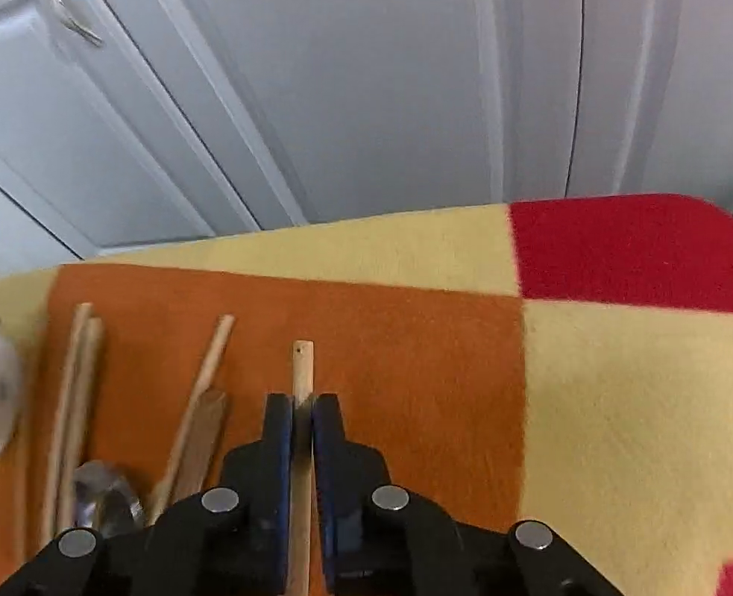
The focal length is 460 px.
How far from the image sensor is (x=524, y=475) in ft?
0.45

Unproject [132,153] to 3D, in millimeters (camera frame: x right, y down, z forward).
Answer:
(-309, -197, 538)

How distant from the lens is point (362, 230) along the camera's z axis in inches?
7.84

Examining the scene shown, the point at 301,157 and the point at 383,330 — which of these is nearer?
the point at 383,330

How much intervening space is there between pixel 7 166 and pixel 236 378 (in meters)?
0.70

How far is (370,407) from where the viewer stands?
16.2cm

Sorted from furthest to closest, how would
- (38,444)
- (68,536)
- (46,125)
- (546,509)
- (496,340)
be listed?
1. (46,125)
2. (38,444)
3. (496,340)
4. (546,509)
5. (68,536)

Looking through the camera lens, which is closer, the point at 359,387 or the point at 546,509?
the point at 546,509

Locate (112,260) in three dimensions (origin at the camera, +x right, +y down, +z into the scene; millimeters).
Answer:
(-143, -21, 232)

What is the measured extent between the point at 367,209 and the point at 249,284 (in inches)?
17.32

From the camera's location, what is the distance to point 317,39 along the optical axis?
1.263ft

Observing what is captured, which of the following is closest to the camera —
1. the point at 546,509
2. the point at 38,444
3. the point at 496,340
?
the point at 546,509

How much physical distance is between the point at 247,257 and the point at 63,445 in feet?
0.42

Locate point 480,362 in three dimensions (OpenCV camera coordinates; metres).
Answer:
(0.041, 0.023, 0.160)

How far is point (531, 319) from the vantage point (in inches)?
6.42

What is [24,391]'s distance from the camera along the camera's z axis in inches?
7.92

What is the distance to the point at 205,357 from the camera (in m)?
0.18

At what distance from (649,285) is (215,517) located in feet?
0.55

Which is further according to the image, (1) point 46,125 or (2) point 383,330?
(1) point 46,125

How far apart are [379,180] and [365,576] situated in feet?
1.76

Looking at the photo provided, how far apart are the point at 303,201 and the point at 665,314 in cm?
52.8

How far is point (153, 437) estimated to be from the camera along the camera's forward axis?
17.3cm

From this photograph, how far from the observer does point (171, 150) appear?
1.750ft
